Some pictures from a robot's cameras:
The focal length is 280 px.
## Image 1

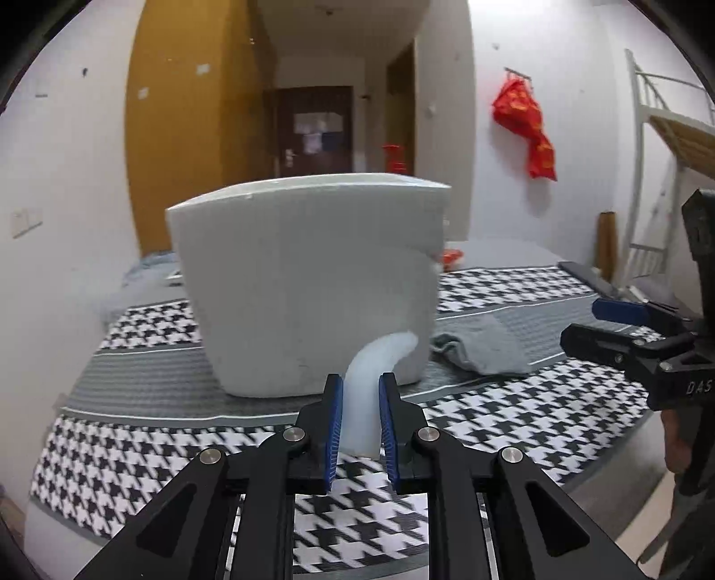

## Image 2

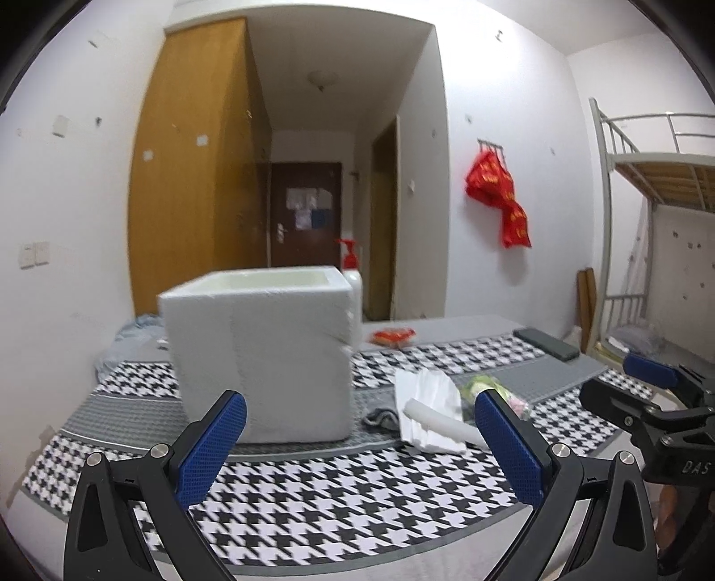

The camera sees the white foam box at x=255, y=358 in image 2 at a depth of 9 inches.
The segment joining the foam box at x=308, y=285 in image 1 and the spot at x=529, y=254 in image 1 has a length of 22 inches.
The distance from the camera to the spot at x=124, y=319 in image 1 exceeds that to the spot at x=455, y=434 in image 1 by 5 inches.
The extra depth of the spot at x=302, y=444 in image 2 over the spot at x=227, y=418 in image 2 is 7 inches.
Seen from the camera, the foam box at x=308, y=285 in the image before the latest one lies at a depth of 6 inches.
